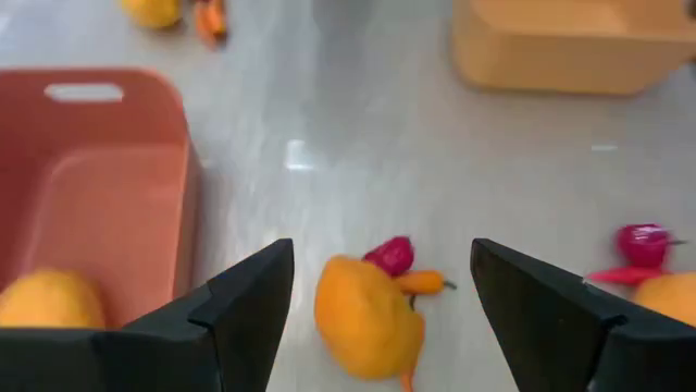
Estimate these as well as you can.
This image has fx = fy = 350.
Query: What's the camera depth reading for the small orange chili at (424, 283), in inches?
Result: 9.5 in
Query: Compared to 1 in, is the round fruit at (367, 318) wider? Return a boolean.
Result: true
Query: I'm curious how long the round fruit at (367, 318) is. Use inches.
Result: 3.0 in
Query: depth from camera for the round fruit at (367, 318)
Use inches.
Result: 7.5 in
